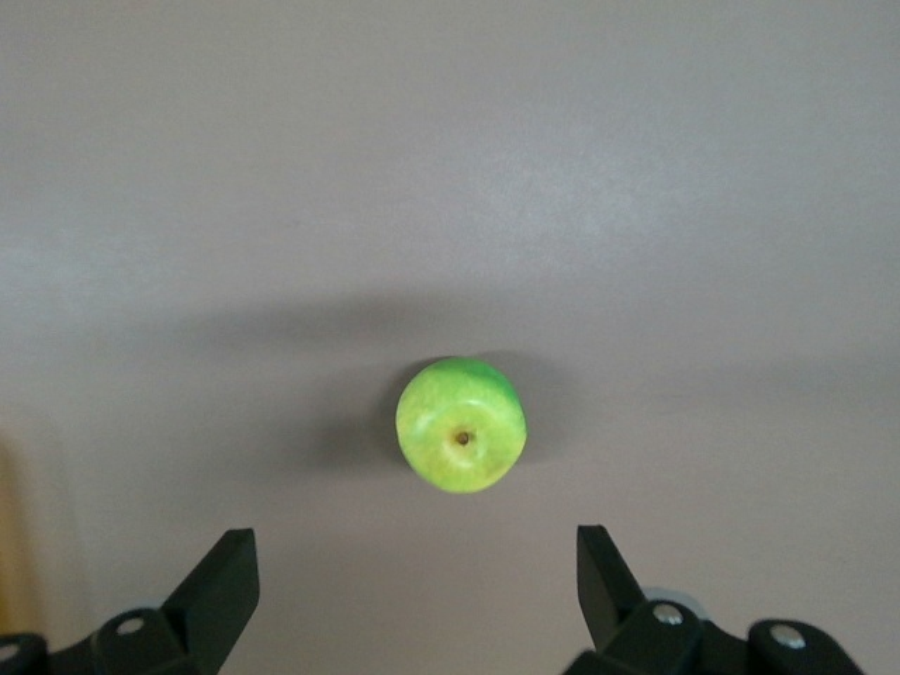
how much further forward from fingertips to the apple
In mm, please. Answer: ~156 millimetres
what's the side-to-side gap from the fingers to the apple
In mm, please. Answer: 16 millimetres right
